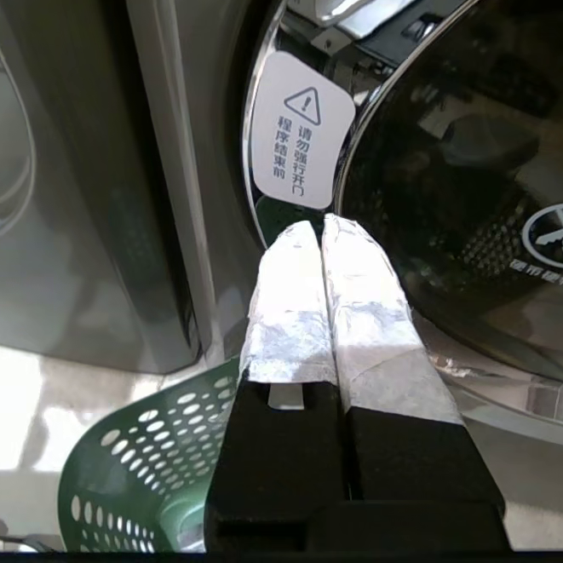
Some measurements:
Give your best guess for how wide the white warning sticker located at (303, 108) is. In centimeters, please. 5.1 cm
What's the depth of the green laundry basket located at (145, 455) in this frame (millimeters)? 590 mm
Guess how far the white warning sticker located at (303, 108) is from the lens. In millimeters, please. 284 mm
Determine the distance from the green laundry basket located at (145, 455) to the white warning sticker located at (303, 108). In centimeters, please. 44.5 cm
